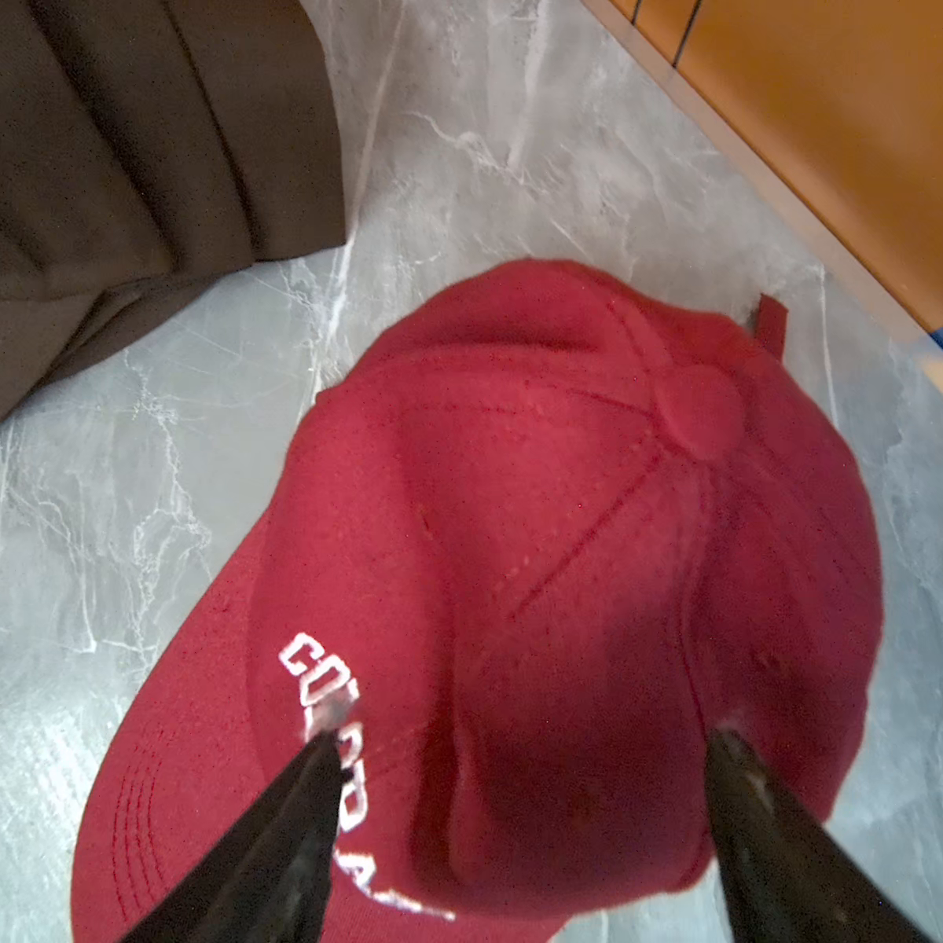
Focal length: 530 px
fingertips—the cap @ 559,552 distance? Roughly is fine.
4 cm

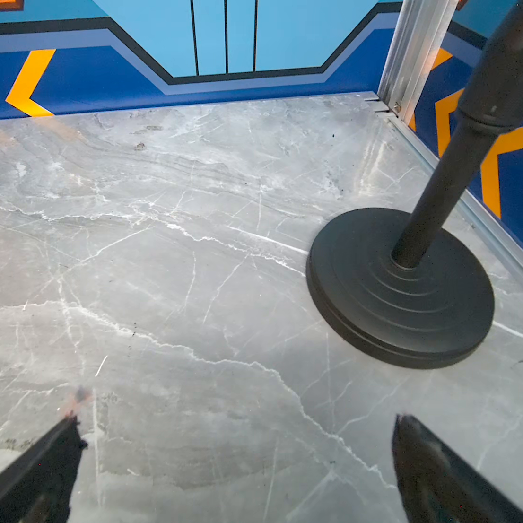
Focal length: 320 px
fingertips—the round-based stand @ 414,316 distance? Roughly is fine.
14 cm

